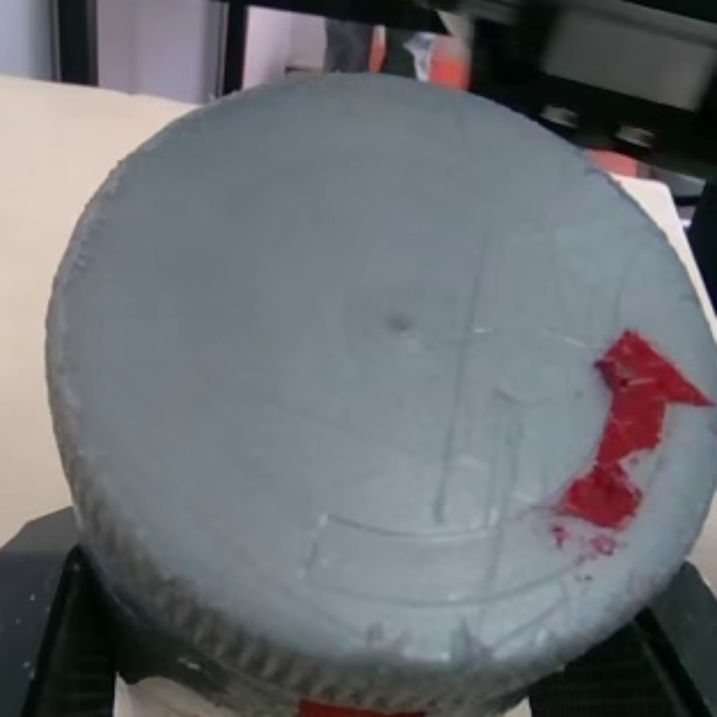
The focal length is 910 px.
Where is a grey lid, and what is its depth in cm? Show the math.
Pixel: (337, 308)
Opposite edges: (55, 424), (716, 358)
Size in pixels = √((716 − 55)² + (424 − 358)²) = 664 px
Physical size ≈ 4.8 cm
Distance from the camera = focal length × physical size ÷ size in pixels = 910 × 4.8 ÷ 664 = 6.6 cm
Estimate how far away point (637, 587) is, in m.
0.06
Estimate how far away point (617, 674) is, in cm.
7.3
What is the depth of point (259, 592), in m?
0.06
